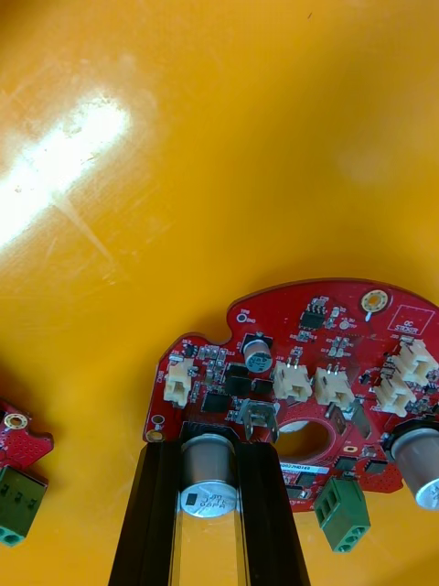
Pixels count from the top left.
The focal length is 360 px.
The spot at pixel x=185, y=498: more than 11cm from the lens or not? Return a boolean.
False
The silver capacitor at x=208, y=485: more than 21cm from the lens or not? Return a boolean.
False
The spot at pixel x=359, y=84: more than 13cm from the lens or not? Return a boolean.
False
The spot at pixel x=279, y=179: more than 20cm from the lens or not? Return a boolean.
False
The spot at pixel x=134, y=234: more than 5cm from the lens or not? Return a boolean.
True
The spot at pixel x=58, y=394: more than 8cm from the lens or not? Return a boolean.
True
